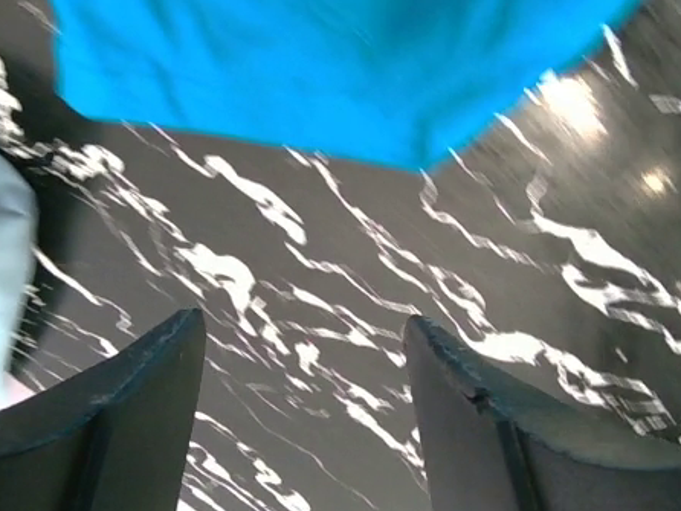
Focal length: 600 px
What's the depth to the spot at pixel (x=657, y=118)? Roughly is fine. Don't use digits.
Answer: Nineteen centimetres
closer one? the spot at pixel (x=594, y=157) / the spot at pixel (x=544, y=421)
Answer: The spot at pixel (x=544, y=421)
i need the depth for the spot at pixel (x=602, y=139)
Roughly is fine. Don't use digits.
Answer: Twenty centimetres
